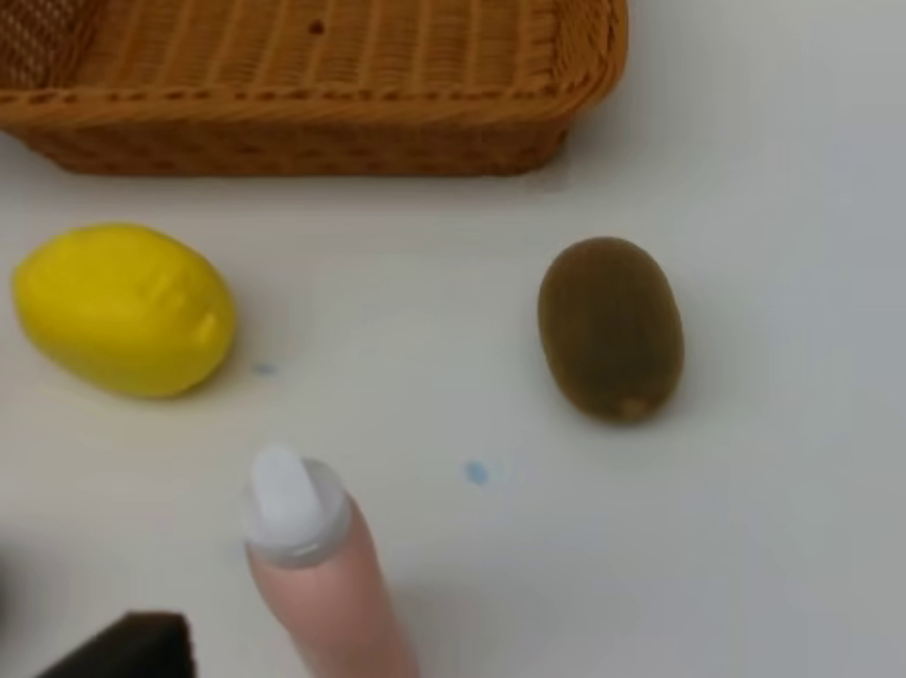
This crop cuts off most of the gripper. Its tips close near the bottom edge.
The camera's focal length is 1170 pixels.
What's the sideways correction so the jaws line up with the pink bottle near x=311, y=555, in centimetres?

7.3 centimetres to the left

